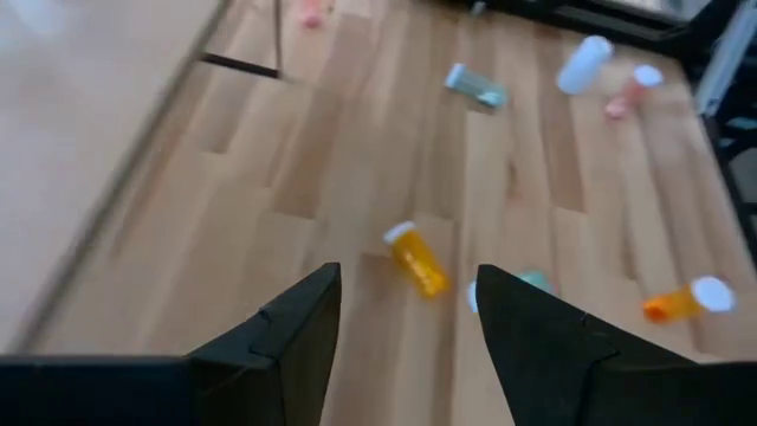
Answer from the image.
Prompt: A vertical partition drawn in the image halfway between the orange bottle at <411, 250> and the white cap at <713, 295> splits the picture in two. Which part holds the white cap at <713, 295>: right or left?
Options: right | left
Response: right

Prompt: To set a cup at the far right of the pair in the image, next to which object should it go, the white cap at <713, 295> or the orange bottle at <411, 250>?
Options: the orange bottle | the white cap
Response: the white cap

